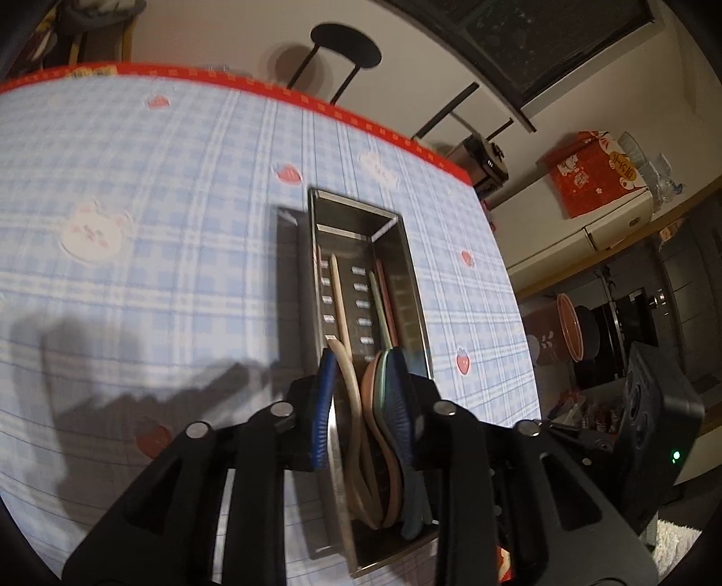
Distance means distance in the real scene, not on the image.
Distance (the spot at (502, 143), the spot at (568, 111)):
20 inches.
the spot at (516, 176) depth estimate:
62 inches.
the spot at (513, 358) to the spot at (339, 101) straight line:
46 inches.
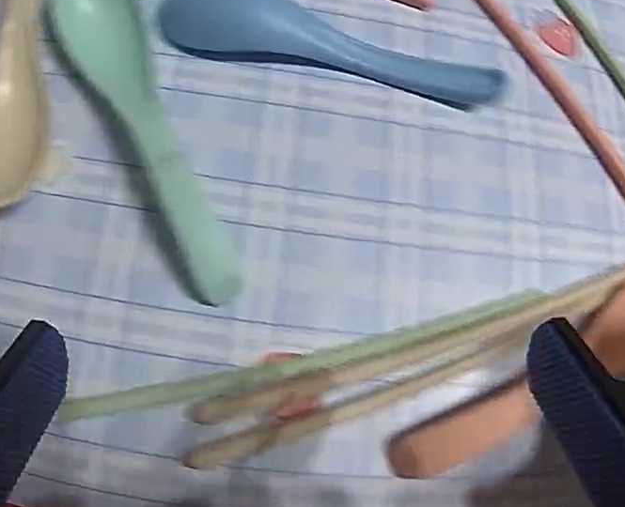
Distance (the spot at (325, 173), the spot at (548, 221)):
4 inches.
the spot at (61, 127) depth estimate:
8 inches.
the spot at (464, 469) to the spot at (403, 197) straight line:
4 inches.
